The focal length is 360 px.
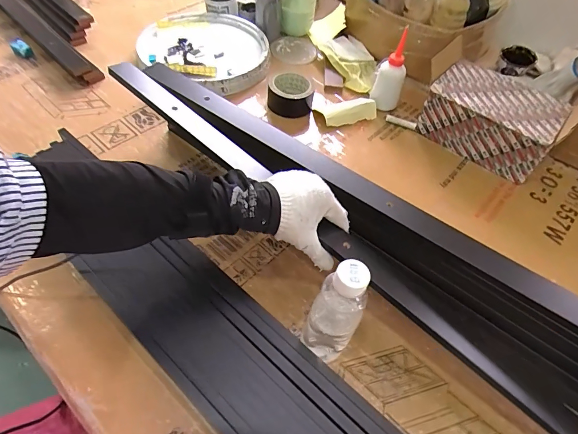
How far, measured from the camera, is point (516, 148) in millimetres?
635

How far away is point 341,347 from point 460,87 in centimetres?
52.5

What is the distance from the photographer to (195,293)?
1.575 ft

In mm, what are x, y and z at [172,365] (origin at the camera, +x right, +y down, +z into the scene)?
(-141, 181, 439)

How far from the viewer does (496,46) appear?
883mm

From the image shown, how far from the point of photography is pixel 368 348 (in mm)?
487

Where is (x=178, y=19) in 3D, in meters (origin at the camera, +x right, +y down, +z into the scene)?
(-0.258, -0.459, 0.856)

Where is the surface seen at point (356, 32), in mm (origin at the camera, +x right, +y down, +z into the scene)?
(168, -459, 908)

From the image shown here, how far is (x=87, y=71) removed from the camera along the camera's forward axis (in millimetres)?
733

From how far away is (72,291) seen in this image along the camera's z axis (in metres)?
0.497

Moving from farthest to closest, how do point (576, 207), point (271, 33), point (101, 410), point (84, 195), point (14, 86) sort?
point (271, 33)
point (14, 86)
point (576, 207)
point (101, 410)
point (84, 195)

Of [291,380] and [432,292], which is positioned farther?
[432,292]

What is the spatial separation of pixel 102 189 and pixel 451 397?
18.62 inches

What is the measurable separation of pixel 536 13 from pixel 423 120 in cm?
47.9

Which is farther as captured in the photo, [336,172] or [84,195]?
[336,172]

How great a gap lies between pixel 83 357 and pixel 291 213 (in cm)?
30.8

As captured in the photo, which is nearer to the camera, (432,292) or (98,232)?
(98,232)

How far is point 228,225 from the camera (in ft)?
1.367

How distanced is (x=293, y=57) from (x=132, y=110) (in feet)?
1.293

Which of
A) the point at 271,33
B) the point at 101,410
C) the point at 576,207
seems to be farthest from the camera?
the point at 271,33

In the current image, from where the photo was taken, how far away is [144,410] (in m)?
0.416

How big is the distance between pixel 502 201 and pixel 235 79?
580 millimetres

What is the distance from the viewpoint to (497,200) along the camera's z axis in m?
0.663
